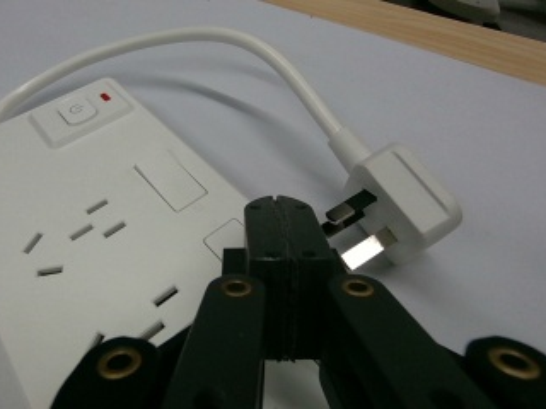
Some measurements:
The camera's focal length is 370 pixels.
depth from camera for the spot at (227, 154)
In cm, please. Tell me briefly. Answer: Approximately 17.7 centimeters.
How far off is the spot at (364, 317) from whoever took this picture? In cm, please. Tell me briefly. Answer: Estimated at 6.3 centimeters.
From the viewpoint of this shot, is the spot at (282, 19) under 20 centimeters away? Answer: Nope.
